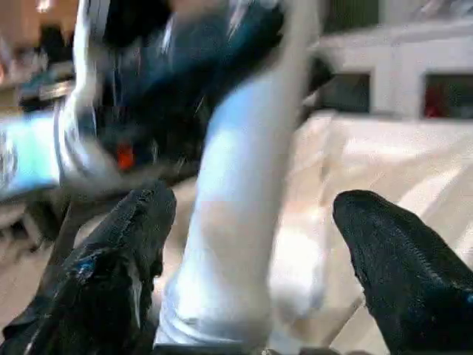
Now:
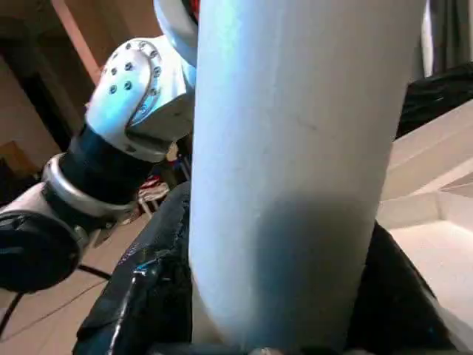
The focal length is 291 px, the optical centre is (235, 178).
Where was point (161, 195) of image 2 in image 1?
[16, 217]
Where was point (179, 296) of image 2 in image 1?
on the gripper
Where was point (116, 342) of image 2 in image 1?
on the gripper
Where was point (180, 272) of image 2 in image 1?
on the gripper
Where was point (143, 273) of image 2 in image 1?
on the gripper
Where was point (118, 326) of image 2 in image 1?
on the gripper
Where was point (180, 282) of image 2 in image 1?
on the gripper
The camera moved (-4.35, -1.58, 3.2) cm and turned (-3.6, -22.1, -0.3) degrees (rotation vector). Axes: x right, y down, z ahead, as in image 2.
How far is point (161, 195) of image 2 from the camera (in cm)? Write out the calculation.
Same point in image 1: (16, 217)
Lens distortion: small
With the camera's turn undone = (16, 217) rotated by (3.6, 22.1, 0.3) degrees = (158, 193)
Shift in x = 158 - 161 = -3 px, too small to triangulate
Depth by eye ≈ 221.0 cm
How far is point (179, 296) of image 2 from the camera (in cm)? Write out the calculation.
Same point in image 1: it moves with the camera, so can't triangulate
Depth by eye ≈ 6.8 cm
